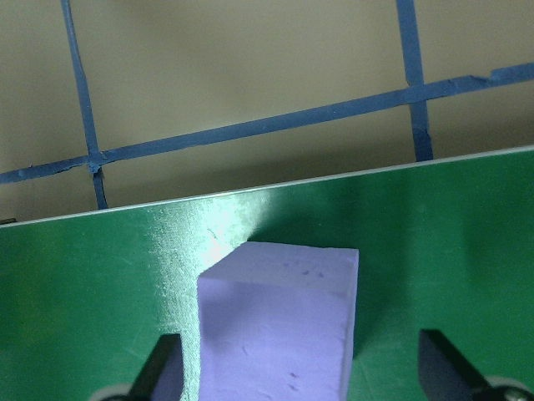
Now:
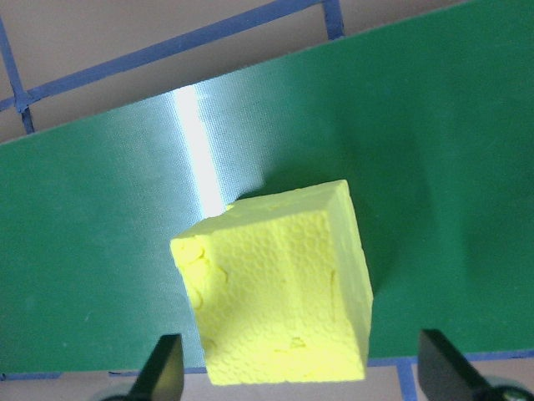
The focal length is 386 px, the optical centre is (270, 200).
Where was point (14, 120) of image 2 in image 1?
[85, 178]
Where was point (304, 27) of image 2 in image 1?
[389, 124]
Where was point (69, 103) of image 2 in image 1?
[144, 168]
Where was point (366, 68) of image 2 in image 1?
[478, 188]
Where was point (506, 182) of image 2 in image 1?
out of view
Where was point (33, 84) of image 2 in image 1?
[109, 147]
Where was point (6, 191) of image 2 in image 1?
[85, 258]
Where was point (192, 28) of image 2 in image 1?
[277, 113]
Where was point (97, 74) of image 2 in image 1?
[176, 145]
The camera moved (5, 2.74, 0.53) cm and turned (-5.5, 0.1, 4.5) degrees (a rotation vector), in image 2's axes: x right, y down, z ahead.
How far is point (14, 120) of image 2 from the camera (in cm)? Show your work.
Match in image 1: (85, 178)
Lens distortion: small
Corrected for the turn = (85, 178) rotated by (5.5, -0.1, -4.5) degrees = (80, 155)
Parallax in x = 80 - 14 = 66 px
Pixels from centre = 80 - 270 = -190 px
Depth = (focal length * move right - pixels from centre * move ahead) / parallax = (386 * 5 - (-190) * 0.53) / 66 = (1930 - (-100.7)) / 66 = 2030.7 / 66 = 30.8 cm
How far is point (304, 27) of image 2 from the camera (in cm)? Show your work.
Match in image 1: (389, 124)
Lens distortion: small
Corrected for the turn = (389, 124) rotated by (5.5, -0.1, -4.5) degrees = (383, 75)
Parallax in x = 383 - 304 = 79 px
Pixels from centre = 383 - 270 = 113 px
Depth = (focal length * move right - pixels from centre * move ahead) / parallax = (386 * 5 - 113 * 0.53) / 79 = (1930 - 59.89) / 79 = 1870.11 / 79 = 23.7 cm
